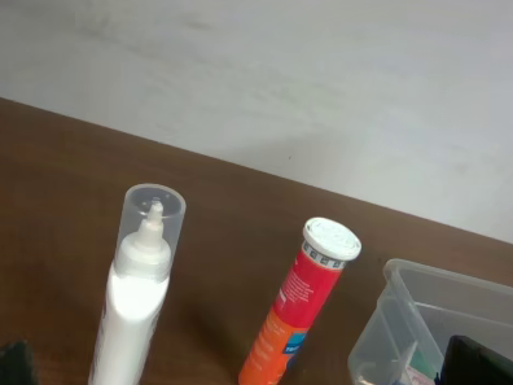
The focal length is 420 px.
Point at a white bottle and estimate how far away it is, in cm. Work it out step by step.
Location: (156, 205)
Edge pixels: (107, 296), (160, 307)
Span in the image = sqrt((160 - 107)**2 + (307 - 296)**2) = 54 px
Actual span ~ 2.6 cm
Distance = focal length * actual span / span in the image = 420 * 2.6 / 54 = 20.2 cm
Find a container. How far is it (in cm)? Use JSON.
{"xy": [438, 303], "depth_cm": 32.7}
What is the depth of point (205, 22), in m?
0.536
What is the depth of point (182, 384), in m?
0.286
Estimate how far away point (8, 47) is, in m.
0.537
